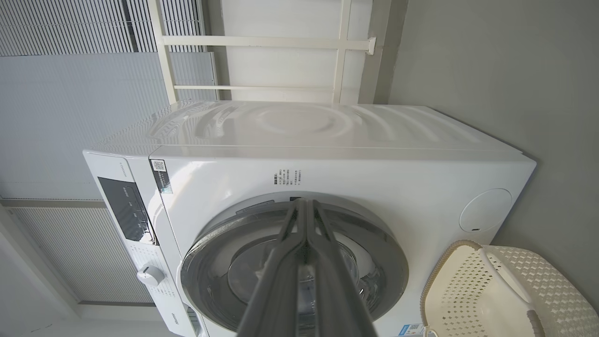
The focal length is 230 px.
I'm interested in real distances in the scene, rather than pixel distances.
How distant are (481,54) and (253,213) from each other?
0.636m

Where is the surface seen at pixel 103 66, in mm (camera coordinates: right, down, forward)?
(-994, -507, 1122)

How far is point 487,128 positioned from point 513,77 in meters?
0.115

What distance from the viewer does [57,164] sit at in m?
1.348

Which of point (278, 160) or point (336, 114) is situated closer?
point (278, 160)

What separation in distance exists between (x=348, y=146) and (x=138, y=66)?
124.9cm

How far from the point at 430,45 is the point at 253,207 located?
2.516 feet

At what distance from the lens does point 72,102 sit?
1188mm

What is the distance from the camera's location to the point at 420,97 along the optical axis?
78.8 cm

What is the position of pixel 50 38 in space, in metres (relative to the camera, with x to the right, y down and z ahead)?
(-1.227, -0.631, 1.047)

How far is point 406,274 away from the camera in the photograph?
0.451 m

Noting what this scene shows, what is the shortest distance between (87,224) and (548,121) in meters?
2.363

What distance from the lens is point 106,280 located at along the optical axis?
6.068 feet

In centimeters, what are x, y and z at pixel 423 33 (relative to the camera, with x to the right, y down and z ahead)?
(42.5, -45.7, 77.2)

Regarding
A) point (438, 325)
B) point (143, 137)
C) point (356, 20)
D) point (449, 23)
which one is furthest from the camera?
point (356, 20)

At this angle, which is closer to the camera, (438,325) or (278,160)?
(278,160)

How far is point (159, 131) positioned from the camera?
0.457 metres

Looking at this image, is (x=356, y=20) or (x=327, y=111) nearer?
(x=327, y=111)

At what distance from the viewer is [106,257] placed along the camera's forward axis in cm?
173.5

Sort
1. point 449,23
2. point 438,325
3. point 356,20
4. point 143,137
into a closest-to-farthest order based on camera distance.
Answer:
point 143,137 < point 438,325 < point 449,23 < point 356,20

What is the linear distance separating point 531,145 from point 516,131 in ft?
0.147

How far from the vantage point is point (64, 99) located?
1.178 m

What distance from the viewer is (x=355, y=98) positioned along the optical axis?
118.5cm
